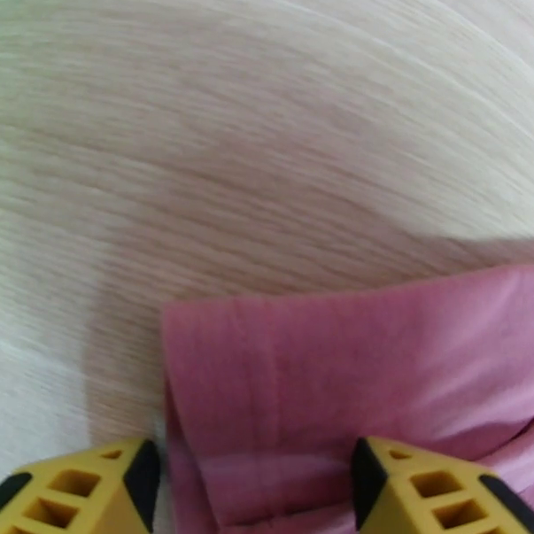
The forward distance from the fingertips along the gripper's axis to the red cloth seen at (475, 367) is 0.3 inches.
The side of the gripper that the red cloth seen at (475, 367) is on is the right.
